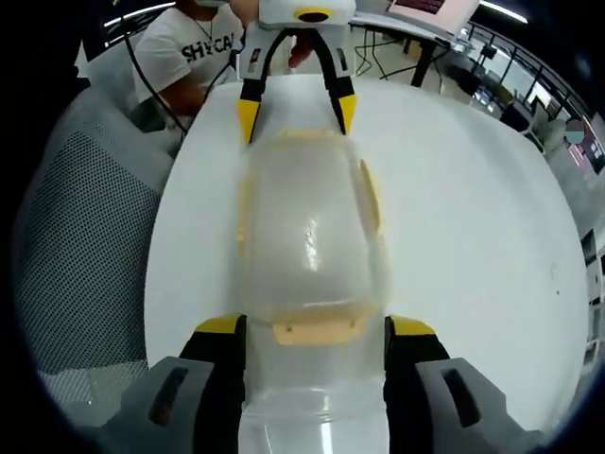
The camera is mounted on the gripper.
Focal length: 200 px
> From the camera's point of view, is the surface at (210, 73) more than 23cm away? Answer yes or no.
Yes.
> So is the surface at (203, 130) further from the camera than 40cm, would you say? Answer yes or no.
No.
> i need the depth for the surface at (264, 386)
Roughly 10.9cm.
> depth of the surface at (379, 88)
Roughly 29.3cm.
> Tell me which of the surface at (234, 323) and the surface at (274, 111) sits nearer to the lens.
The surface at (234, 323).
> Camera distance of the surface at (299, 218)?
Roughly 16.6cm.
